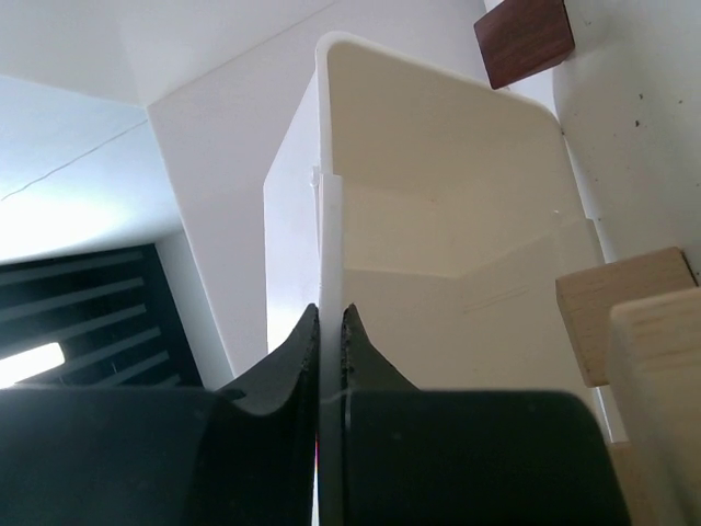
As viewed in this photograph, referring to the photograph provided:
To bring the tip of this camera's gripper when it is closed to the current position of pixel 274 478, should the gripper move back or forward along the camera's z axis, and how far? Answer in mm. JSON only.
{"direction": "back", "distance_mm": 92}

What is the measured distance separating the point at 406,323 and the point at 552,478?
19.9 cm

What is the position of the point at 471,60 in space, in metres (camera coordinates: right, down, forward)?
(0.151, -0.258, 0.535)

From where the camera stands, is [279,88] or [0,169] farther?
[0,169]

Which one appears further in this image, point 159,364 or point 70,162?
point 159,364

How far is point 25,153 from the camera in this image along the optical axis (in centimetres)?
66.2

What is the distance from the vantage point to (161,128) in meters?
0.693

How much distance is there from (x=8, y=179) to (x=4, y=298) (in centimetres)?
172.4

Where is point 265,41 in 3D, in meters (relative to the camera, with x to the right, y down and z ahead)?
(-0.123, -0.327, 0.619)

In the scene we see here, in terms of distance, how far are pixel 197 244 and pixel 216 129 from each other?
188mm

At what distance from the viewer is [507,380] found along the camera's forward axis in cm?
23.3

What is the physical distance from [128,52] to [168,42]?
0.049 meters

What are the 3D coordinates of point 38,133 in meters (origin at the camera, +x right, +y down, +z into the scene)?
(-0.452, -0.194, 0.617)

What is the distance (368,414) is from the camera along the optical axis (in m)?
0.033

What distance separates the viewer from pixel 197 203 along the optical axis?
701 mm

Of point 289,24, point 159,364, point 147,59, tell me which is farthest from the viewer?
point 159,364

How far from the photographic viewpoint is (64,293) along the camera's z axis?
2257mm

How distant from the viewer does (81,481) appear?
30 millimetres

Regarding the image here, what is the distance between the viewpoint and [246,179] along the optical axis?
66.7 centimetres

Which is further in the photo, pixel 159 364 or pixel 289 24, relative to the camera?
pixel 159 364

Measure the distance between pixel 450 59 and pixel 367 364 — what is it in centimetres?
54.7

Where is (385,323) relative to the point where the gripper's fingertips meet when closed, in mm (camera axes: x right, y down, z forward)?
(24, 13, 76)

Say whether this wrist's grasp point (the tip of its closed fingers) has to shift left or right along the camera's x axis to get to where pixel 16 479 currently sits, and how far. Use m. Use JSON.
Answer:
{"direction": "left", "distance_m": 0.018}

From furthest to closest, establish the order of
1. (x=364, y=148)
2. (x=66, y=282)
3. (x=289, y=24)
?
(x=66, y=282) → (x=289, y=24) → (x=364, y=148)

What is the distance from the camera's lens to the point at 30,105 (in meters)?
0.551

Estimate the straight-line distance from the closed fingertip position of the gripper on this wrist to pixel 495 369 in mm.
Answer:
126

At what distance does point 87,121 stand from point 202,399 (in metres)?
0.757
